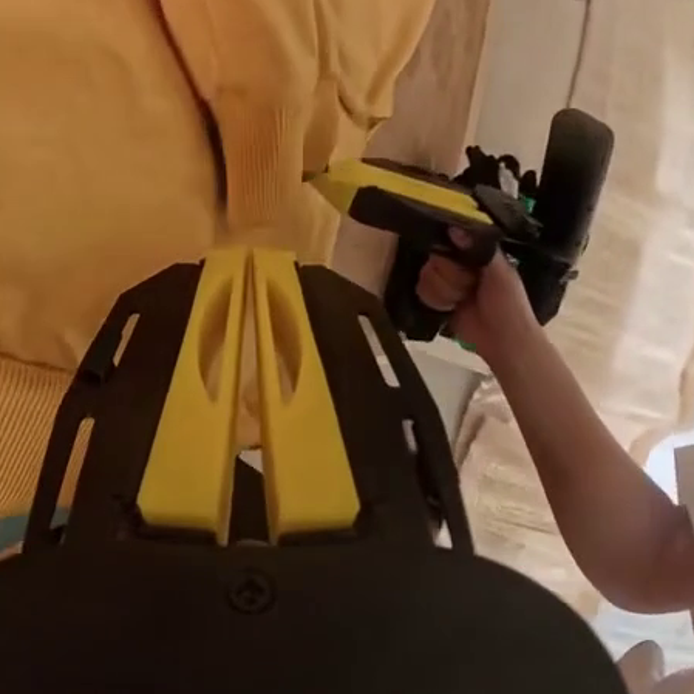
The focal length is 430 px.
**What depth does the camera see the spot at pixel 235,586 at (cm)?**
5.3 centimetres

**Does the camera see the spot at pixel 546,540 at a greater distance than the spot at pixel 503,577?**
yes

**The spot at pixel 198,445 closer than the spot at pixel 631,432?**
yes

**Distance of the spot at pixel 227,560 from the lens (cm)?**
5.5 centimetres

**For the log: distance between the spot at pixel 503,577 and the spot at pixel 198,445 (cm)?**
5.3 centimetres

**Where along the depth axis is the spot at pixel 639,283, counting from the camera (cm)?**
94.9 centimetres

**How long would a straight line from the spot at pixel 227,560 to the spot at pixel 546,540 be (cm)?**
131.1 centimetres

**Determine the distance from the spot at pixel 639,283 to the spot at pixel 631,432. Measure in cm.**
36.6 centimetres

